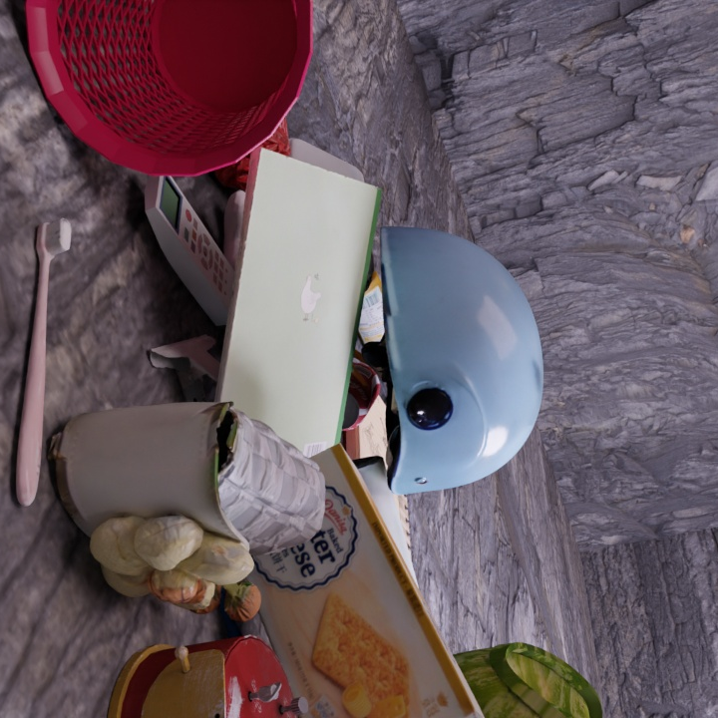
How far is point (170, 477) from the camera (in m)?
0.49
